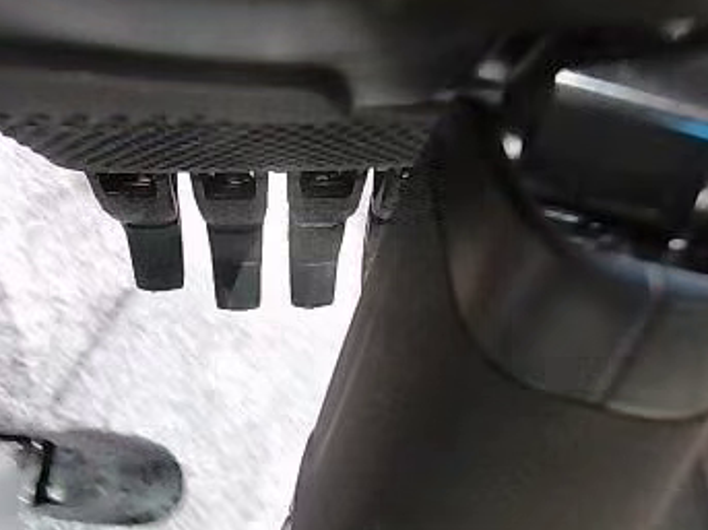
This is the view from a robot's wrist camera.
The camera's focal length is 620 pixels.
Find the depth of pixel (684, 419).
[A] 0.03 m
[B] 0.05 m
[B]
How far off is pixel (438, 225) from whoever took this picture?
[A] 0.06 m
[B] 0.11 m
[A]
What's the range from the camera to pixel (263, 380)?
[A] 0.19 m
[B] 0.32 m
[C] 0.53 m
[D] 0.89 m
[C]
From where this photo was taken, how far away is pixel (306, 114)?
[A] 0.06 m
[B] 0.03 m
[A]
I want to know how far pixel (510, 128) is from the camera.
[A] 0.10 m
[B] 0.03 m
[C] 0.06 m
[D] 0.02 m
[C]
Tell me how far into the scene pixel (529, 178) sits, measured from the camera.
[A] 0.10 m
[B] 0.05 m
[B]
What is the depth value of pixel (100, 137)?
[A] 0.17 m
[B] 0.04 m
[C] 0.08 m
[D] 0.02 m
[C]
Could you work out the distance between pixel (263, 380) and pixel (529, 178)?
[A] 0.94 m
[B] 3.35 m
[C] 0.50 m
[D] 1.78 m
[C]
